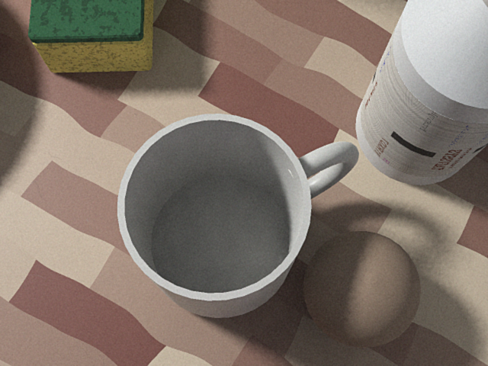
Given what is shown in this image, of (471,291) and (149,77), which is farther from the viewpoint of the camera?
(149,77)

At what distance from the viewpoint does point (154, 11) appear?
0.37m

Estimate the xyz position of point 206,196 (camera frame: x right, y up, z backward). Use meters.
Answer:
(-0.021, -0.007, -0.331)

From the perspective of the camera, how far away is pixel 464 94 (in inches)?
9.36

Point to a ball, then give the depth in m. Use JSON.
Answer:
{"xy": [361, 289], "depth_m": 0.264}

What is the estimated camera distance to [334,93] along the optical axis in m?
0.35

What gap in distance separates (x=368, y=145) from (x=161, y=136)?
0.13 m

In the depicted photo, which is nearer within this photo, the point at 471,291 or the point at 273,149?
the point at 273,149

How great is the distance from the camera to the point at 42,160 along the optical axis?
0.34 m

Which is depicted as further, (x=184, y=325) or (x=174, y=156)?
(x=184, y=325)

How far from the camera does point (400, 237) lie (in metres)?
0.33

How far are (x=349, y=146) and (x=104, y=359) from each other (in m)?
0.17

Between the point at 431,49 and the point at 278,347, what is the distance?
0.17m

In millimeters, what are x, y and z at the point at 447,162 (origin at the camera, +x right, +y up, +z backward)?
(104, 11, -300)

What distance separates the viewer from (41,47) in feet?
1.08

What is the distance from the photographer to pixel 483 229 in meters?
0.33

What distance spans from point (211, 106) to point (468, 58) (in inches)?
6.38

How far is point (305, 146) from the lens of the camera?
344mm
